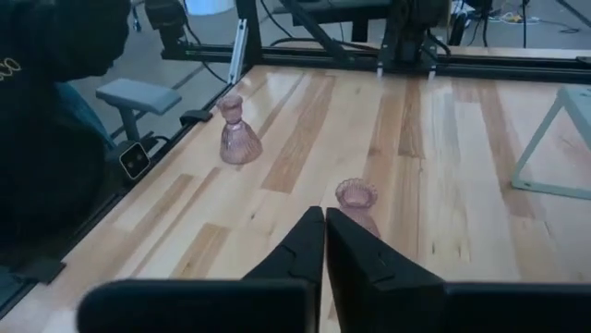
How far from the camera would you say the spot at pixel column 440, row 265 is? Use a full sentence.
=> From the lens, the spot at pixel column 440, row 265 is about 30.7 cm away.
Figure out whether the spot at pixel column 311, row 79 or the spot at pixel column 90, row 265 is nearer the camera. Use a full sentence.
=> Out of the spot at pixel column 90, row 265 and the spot at pixel column 311, row 79, closest to the camera is the spot at pixel column 90, row 265.
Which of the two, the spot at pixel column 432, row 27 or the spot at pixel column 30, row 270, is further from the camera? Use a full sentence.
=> Looking at the spot at pixel column 432, row 27 and the spot at pixel column 30, row 270, the one further back is the spot at pixel column 432, row 27.
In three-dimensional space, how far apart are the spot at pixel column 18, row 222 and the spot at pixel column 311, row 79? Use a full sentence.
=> Measured in 3D, the distance from the spot at pixel column 18, row 222 to the spot at pixel column 311, row 79 is 54.0 cm.
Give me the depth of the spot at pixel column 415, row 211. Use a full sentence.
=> By my estimate, the spot at pixel column 415, row 211 is 36.2 cm from the camera.
